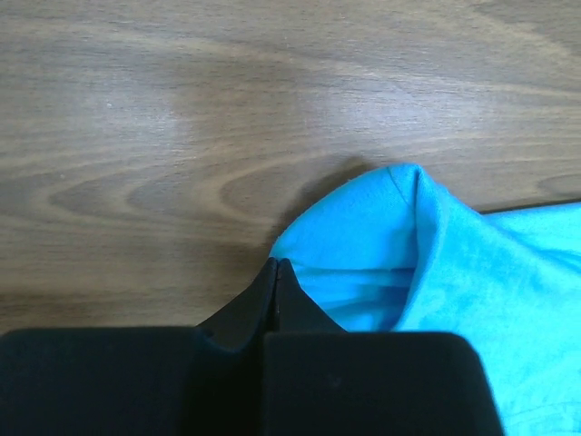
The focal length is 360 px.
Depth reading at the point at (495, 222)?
That's 168 mm.
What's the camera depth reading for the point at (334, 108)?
Somewhere near 143 mm.
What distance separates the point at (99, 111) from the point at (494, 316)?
My estimate is 199 mm.
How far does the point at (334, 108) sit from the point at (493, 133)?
The distance is about 76 mm.
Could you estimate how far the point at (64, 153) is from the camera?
Somewhere near 130 mm.
